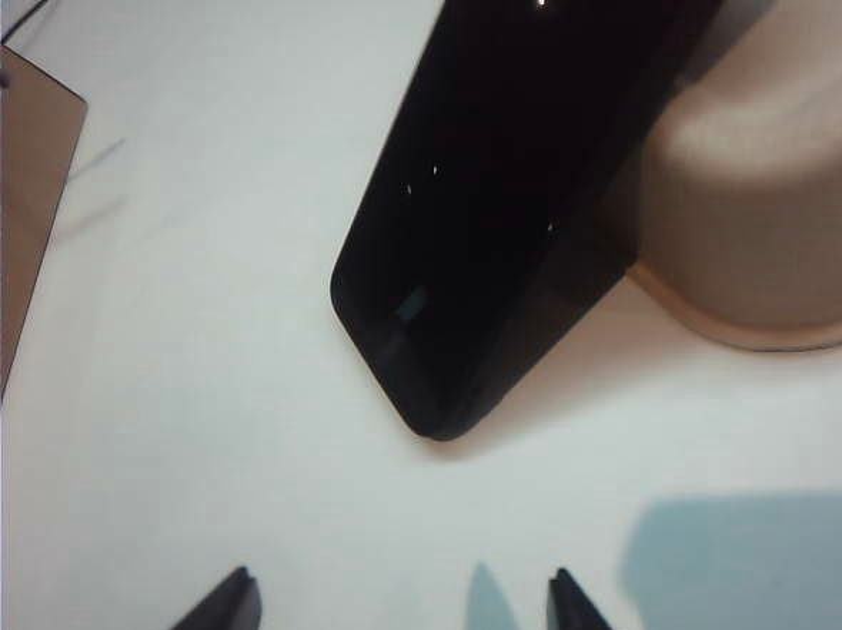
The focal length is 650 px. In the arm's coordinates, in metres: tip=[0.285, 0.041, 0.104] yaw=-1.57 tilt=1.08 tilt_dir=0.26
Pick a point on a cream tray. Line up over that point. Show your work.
Cream tray: at (798, 214)
Spot straight below the gripper: (577, 627)
Error right in the picture ≈ 0.066 m
Error up in the picture ≈ 0.078 m
Picture right, in the arm's axes = (cos(yaw), sin(yaw)) = (cos(-1.57), sin(-1.57)) = (0.001, -1.000)
Picture up, in the arm's axes = (-sin(yaw), cos(yaw)) = (1.000, 0.001)
Move = error right * picture right + error up * picture up = 0.066 * (0.001, -1.000) + 0.078 * (1.000, 0.001) = (0.078, -0.066) m
Target = tip + move = (0.285, 0.041) + (0.078, -0.066) = (0.363, -0.025) m
Distance to move = sqrt(0.078^2 + (-0.066)^2) = 0.102 m
Lined up to begin with (within 0.02 m)? 0.102 >= 0.02, so no
